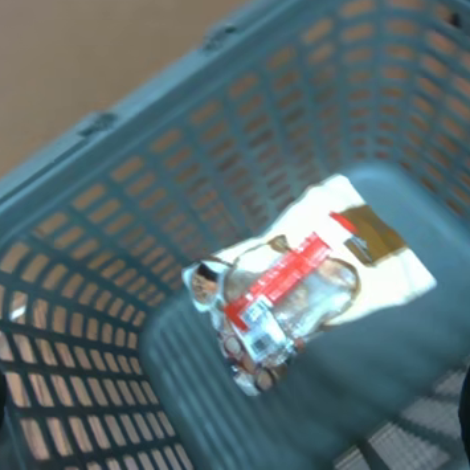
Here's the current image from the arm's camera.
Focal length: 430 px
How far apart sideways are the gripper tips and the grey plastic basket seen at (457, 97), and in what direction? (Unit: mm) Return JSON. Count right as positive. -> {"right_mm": 187}
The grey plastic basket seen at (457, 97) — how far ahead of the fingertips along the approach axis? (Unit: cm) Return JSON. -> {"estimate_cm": 28.6}
